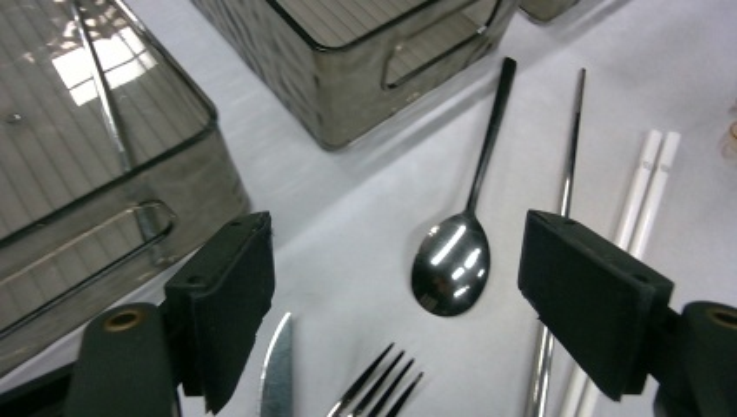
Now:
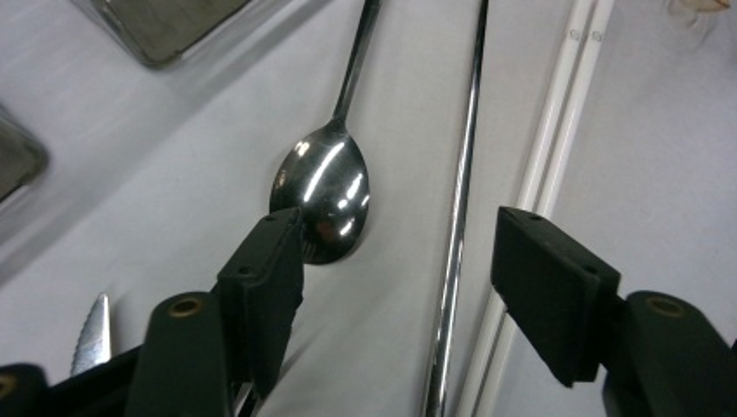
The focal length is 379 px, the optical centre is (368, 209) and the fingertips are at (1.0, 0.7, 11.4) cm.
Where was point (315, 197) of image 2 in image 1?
[443, 263]
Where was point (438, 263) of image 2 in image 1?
[535, 329]
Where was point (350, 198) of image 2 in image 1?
[467, 268]
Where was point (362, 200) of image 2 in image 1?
[478, 272]
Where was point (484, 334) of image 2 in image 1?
[571, 394]
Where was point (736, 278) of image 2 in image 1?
out of view
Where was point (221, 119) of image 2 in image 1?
[375, 194]
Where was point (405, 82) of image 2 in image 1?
[514, 184]
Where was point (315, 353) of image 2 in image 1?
[437, 387]
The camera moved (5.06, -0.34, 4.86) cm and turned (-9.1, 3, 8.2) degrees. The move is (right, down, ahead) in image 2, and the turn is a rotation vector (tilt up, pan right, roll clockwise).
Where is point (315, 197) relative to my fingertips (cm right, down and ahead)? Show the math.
In image 1: (443, 263)
Lens distortion: small
Corrected for the turn = (443, 263) rotated by (9.1, -3, -8.2) degrees = (425, 193)
Shift in x = 425 - 315 = 110 px
Pixels from centre = 425 - 368 = 57 px
Depth = (focal length * move right - pixels from centre * move ahead) / shift = (379 * 5.06 - 57 * 4.86) / 110 = (1917.74 - 277.02) / 110 = 1640.72 / 110 = 14.9 cm
Right of the camera = (x - centre x) * depth / focal length = (315 - 368) * 14.9 / 379 = -2.1 cm
Down from the camera = (y - centre y) * depth / focal length = (197 - 209) * 14.9 / 379 = -0.5 cm
Offset = (right, down, depth) - fingertips = (-2.1, -0.5, 14.9) - (1.0, 0.7, 11.4) = (-3.1, -1.2, 3.5) cm
Would the fingertips close on that exact spot? no
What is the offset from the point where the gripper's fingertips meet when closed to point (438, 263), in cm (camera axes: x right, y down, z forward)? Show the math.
In image 1: (535, 329)
Lens distortion: small
Corrected for the turn = (535, 329) rotated by (9.1, -3, -8.2) degrees = (517, 242)
Shift in x = 517 - 438 = 79 px
Pixels from centre = 517 - 368 = 149 px
Depth = (focal length * move right - pixels from centre * move ahead) / shift = (379 * 5.06 - 149 * 4.86) / 79 = (1917.74 - 724.14) / 79 = 1193.6 / 79 = 15.1 cm
Right of the camera = (x - centre x) * depth / focal length = (438 - 368) * 15.1 / 379 = 2.8 cm
Down from the camera = (y - centre y) * depth / focal length = (263 - 209) * 15.1 / 379 = 2.2 cm
Offset = (right, down, depth) - fingertips = (2.8, 2.2, 15.1) - (1.0, 0.7, 11.4) = (1.8, 1.5, 3.7) cm
Would the fingertips close on that exact spot? no
